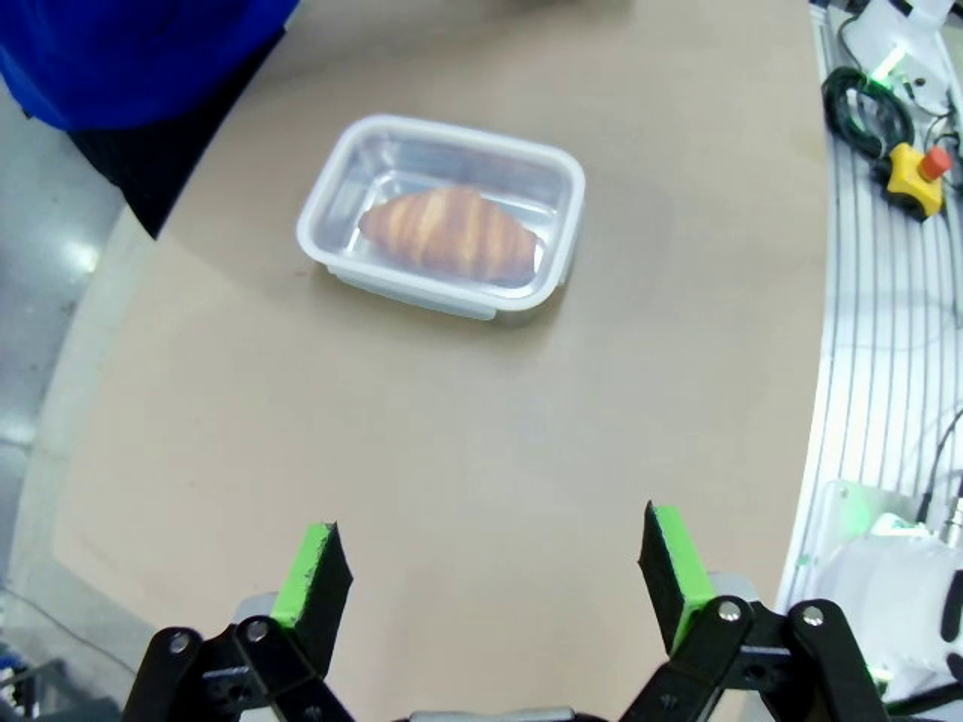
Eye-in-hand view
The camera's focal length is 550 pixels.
how long is the croissant at (453, 232) actually, not in the image
5.3 inches.
distance from camera to the croissant at (453, 232)?
15.4 inches.
